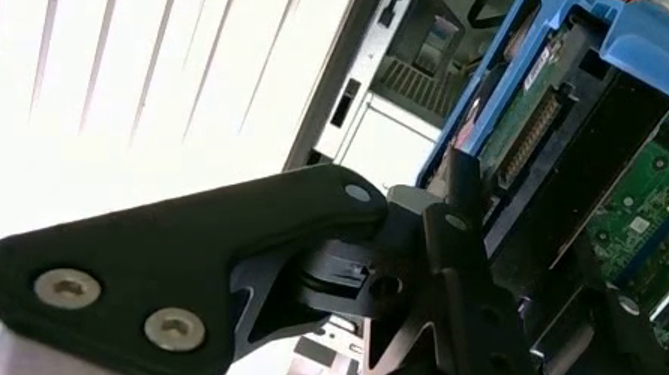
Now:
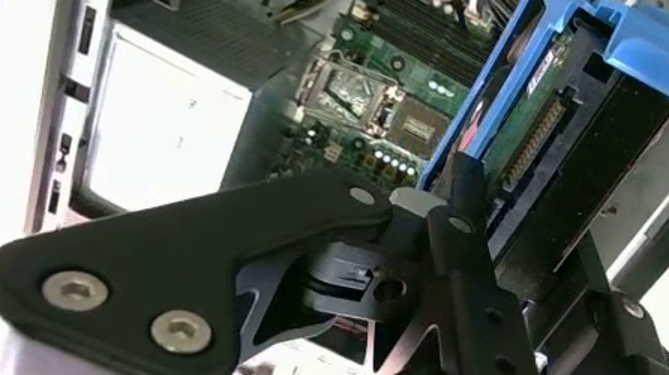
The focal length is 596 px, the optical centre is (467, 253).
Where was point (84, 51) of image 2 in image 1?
[338, 124]
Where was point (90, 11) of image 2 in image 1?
[354, 84]
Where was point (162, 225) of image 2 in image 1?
on the gripper
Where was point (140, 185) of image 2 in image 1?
hidden
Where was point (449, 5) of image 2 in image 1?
hidden
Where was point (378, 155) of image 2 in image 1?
hidden
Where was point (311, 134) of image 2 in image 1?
hidden
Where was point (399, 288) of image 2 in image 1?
moved
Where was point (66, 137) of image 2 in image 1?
hidden
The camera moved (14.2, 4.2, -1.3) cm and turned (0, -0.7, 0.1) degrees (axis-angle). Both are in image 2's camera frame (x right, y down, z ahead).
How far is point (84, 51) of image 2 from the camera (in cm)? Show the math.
Same point in image 1: (338, 124)
Lens distortion: small
With the camera's turn undone = (338, 124) rotated by (0, 0.7, -0.1) degrees = (345, 125)
Shift in x = 345 − 84 = 261 px
Pixels from centre = 345 − 467 = -122 px
Depth = (focal length × move right − pixels from centre × move ahead) / shift = (596 × 14.2 − (-122) × (-1.3)) / 261 = (8463.2 − 158.6) / 261 = 8304.6 / 261 = 31.8 cm
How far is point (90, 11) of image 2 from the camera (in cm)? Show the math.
Same point in image 1: (354, 84)
Lens distortion: small
With the camera's turn undone = (354, 84) rotated by (0, 0.7, -0.1) degrees = (361, 85)
Shift in x = 361 − 90 = 271 px
Pixels from centre = 361 − 467 = -106 px
Depth = (focal length × move right − pixels from centre × move ahead) / shift = (596 × 14.2 − (-106) × (-1.3)) / 271 = (8463.2 − 137.8) / 271 = 8325.4 / 271 = 30.7 cm
